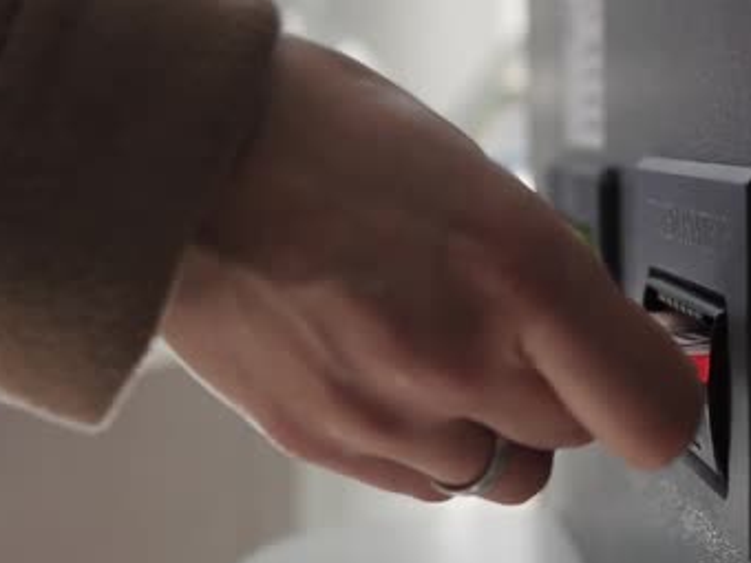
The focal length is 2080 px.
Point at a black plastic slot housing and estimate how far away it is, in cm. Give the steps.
Location: (694, 338)
Opposite edges: (681, 279), (725, 495)
Span in the image = sqrt((725 - 681)^2 + (495 - 279)^2) = 220 px
Actual span ≈ 6.0 cm
Distance = focal length * actual span / span in the image = 2080 * 6.0 / 220 = 56.7 cm
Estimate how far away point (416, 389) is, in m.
0.445
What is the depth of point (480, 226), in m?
0.442
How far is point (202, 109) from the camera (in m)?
0.423
